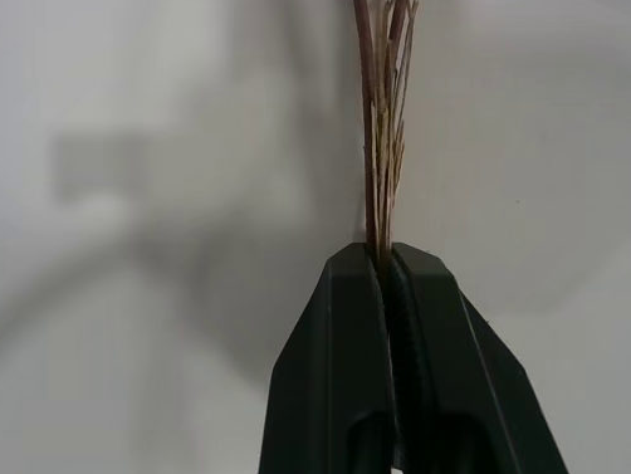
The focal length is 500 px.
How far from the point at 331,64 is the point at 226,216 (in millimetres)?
42

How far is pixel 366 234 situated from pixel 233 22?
5.7cm

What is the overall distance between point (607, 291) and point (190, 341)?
0.099 metres

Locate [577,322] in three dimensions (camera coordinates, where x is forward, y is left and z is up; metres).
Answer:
(0.114, -0.062, -0.020)

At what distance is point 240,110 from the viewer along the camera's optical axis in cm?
11.2

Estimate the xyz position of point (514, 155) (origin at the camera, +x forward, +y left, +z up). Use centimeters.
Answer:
(11.0, -4.6, 1.9)

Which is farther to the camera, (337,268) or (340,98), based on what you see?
(340,98)

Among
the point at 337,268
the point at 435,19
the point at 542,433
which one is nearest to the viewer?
the point at 542,433

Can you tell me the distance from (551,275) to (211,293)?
0.079 metres

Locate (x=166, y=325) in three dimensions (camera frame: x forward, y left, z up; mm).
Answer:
(118, 34, -20)

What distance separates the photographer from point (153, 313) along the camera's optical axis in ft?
0.386

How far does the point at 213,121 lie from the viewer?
0.113 metres

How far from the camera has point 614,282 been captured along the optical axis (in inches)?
4.46

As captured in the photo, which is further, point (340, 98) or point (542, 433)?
point (340, 98)

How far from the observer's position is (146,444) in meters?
0.122

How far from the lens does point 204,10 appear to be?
0.112 metres

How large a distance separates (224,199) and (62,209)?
0.038 meters

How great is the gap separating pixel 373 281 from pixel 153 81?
0.073 m

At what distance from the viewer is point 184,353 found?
0.118 meters

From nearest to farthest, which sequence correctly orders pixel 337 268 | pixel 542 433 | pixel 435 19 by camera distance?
pixel 542 433 → pixel 337 268 → pixel 435 19

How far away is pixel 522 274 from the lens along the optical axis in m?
0.113

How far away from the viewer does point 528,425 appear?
60 millimetres

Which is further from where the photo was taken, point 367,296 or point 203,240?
point 203,240
